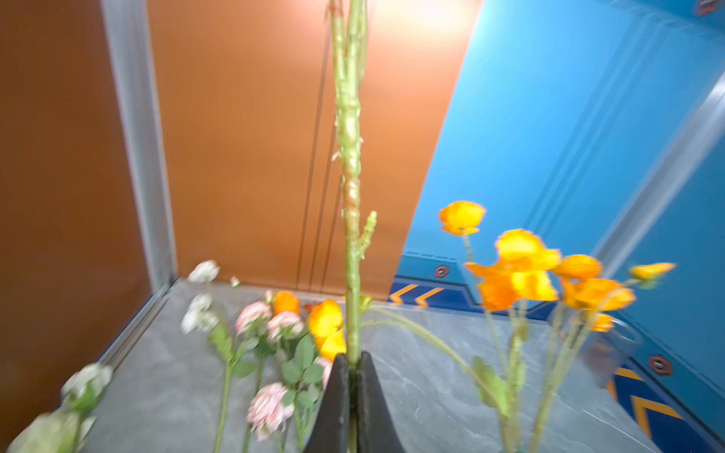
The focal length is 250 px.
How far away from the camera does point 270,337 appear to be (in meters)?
0.533

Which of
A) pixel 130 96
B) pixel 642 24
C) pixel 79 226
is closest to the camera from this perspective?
pixel 79 226

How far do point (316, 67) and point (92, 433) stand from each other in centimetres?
67.6

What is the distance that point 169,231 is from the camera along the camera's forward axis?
628 mm

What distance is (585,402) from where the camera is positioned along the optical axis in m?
0.600

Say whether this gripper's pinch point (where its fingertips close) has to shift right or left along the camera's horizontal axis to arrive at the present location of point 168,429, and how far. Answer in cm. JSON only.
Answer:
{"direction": "left", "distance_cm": 29.1}

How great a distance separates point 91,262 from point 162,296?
0.201 meters

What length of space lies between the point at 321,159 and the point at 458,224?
36.0cm

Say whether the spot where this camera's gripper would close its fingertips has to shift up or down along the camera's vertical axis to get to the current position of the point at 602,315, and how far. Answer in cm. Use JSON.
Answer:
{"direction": "down", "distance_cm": 3.6}

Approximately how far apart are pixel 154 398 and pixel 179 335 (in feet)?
0.400

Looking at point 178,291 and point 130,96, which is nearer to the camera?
point 130,96

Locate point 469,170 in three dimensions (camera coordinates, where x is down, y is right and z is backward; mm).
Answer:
(-117, 283, -619)

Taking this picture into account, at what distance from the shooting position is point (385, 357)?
1.937 ft

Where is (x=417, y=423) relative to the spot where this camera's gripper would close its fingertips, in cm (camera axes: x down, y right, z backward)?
(31.0, 12.3, -39.0)

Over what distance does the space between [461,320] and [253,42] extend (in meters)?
0.826

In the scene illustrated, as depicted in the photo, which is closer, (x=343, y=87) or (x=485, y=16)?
(x=343, y=87)

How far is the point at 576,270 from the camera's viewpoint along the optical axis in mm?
273

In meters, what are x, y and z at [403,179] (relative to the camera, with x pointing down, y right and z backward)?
(-0.096, 0.122, -0.616)

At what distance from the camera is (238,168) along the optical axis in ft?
1.895

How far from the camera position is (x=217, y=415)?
430mm

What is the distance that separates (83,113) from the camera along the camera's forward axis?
0.398 meters

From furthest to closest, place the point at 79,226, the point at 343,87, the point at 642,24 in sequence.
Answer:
the point at 642,24
the point at 79,226
the point at 343,87

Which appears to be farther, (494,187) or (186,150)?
(494,187)

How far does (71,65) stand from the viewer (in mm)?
371

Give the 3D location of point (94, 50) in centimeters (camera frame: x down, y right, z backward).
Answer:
(-25.6, -41.3, -40.3)

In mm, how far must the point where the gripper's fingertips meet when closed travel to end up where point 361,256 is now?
41

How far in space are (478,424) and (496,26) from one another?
73.5 centimetres
